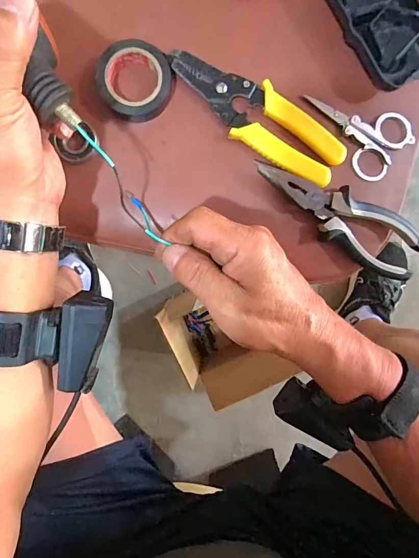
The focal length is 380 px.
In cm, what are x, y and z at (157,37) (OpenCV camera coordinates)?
(-4.1, -19.3, 30.5)

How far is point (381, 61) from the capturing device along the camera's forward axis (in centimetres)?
30.5

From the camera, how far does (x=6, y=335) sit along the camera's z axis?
0.244 meters

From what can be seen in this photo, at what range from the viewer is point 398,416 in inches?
10.02

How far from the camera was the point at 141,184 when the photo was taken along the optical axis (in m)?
0.318

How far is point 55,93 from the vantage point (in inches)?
8.85

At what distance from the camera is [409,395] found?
25.7cm

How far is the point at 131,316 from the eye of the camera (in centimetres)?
79.7

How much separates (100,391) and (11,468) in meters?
0.550

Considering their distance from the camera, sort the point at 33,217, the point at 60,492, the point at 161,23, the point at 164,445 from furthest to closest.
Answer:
the point at 164,445, the point at 60,492, the point at 161,23, the point at 33,217

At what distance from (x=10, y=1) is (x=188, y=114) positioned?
14.8cm

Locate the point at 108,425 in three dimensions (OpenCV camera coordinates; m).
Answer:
(-0.110, 0.159, 0.414)

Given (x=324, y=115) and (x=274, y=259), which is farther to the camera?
(x=324, y=115)

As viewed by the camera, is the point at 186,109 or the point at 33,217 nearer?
the point at 33,217

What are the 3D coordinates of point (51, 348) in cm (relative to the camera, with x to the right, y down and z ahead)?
(-11.2, 4.9, 27.0)

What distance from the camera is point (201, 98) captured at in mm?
311

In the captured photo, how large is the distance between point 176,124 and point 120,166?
0.188 ft

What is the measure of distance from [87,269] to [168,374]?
0.979ft

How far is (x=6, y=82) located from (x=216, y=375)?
0.580 m

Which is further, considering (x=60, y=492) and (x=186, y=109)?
(x=60, y=492)

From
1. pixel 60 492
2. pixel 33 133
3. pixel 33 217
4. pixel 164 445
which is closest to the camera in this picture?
pixel 33 133

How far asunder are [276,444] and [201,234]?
67.9 centimetres

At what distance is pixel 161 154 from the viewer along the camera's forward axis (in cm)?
31.7
